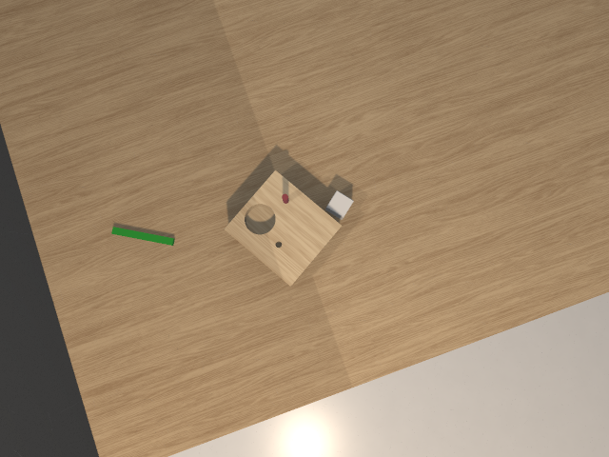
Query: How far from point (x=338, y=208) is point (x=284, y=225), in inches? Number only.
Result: 4.0
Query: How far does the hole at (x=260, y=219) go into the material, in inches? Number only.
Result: 1.0
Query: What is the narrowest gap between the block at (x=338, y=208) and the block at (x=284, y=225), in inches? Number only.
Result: 0.4
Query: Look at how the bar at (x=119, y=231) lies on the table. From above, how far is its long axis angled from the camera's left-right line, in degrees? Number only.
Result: 11
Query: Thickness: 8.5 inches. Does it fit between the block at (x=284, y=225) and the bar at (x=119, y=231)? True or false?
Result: false
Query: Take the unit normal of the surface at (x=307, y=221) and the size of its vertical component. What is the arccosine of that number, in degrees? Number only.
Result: 0
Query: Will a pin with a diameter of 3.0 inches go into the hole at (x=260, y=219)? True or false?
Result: false
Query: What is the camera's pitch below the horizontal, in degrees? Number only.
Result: 84
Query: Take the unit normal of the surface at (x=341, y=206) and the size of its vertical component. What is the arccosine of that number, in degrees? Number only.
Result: 0
